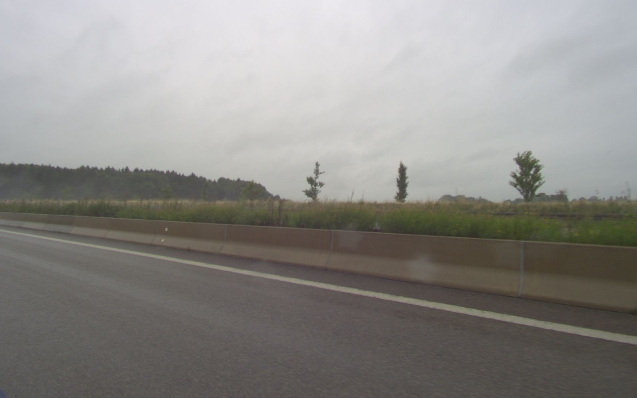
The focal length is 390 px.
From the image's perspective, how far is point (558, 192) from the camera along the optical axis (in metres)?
6.79

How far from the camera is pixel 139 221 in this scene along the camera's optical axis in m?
13.2

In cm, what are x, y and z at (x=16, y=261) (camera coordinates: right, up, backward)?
(-773, -156, -958)

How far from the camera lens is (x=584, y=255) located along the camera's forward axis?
5581mm

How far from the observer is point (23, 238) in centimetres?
1579

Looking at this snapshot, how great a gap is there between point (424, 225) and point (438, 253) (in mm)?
683

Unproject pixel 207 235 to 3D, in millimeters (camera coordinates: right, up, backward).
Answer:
(-3107, -984, -10737)

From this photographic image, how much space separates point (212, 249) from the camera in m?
10.4

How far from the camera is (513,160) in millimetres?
29288

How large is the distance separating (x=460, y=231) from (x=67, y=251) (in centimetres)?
1099

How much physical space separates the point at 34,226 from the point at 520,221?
22.4 metres

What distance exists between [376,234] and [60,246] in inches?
437

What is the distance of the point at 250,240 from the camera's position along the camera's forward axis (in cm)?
965

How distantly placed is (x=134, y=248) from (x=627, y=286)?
38.5ft

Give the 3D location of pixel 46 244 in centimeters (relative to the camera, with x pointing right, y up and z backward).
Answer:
(-958, -155, -1327)

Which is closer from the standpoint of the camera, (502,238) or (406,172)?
(502,238)

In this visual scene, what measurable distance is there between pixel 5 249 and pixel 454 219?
1354 cm

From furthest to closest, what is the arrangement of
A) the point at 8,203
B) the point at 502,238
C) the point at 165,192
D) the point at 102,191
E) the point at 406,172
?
the point at 165,192 > the point at 406,172 > the point at 8,203 > the point at 102,191 > the point at 502,238

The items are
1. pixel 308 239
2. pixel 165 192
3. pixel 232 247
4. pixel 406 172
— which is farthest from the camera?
pixel 165 192

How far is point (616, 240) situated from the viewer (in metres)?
5.58

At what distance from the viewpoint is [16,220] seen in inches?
868

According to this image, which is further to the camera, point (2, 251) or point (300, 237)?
point (2, 251)

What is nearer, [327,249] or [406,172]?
[327,249]
